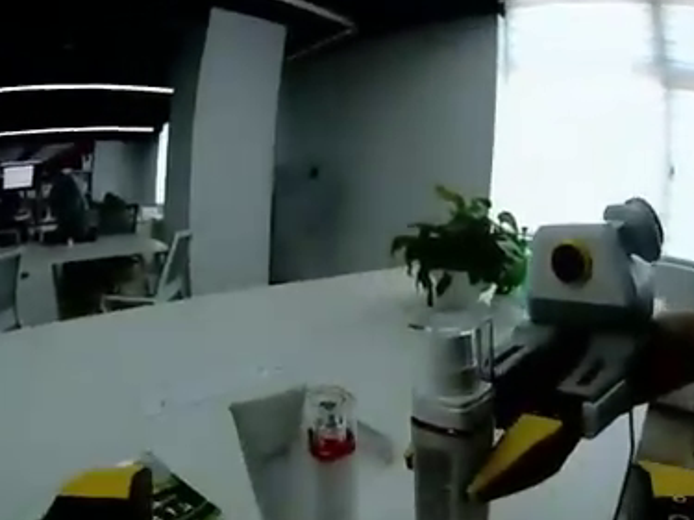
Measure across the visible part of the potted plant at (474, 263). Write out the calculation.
Physical size ≈ 33.6 cm
Endpoints: (422, 222), (509, 291)
Size in the image = sqrt((509 - 422)^2 + (291 - 222)^2) = 111 px
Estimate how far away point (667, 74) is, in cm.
169.2
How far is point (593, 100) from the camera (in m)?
2.062
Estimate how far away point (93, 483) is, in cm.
7.6
